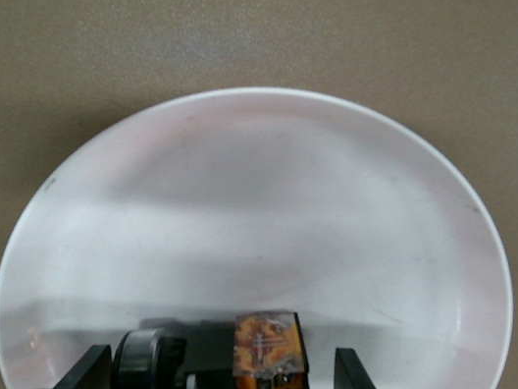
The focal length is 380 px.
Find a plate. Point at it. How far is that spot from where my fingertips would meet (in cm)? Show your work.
Where the fingertips would meet: at (226, 357), depth: about 16.4 cm
Plate: at (226, 202), depth: about 13.7 cm
Ahead = object depth - fingertip depth = 13.7 - 16.4 = -2.7 cm
Right of the fingertips: about 0.2 cm
Down from the fingertips: about -6.5 cm
Total distance = sqrt(ahead^2 + right^2 + down^2) = sqrt((-2.7)^2 + 0.2^2 + (-6.5)^2) = 7.0 cm
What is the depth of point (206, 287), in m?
0.146
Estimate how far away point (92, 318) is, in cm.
14.7
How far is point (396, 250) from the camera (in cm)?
14.4
